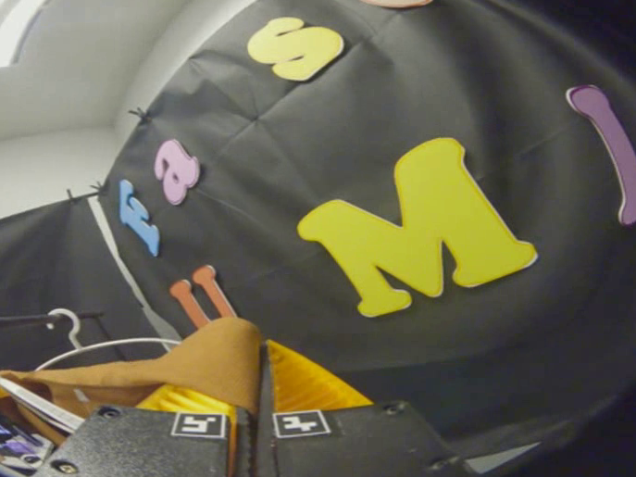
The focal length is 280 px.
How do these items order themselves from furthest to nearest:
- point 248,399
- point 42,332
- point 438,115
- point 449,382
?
point 42,332 > point 449,382 > point 438,115 > point 248,399

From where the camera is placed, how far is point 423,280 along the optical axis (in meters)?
0.48

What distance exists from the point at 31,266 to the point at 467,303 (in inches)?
60.82

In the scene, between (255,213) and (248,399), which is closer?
(248,399)

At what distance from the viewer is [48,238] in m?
0.74

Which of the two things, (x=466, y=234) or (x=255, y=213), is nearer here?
(x=466, y=234)

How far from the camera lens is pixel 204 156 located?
614mm

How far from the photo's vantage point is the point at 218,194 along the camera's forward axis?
632mm

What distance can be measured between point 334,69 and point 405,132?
174 mm

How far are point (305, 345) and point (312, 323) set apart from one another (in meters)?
0.08

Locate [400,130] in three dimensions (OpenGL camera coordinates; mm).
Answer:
(142, 193, -396)

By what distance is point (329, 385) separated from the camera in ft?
0.32

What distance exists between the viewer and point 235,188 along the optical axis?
1.992ft

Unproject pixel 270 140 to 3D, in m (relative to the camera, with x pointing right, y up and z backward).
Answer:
(-0.084, 0.224, -0.525)

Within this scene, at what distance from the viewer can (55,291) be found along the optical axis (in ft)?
2.40

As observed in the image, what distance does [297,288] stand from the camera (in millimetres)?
615

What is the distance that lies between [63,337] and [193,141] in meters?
1.09

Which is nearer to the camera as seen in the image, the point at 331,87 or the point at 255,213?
the point at 331,87

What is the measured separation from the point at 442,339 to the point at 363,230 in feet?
1.00

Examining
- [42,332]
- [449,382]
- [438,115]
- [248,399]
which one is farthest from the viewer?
[42,332]

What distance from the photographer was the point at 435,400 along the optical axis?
0.52 meters

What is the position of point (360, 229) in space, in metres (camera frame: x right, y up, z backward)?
(0.079, 0.020, -0.508)

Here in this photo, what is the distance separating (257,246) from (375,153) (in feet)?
1.16
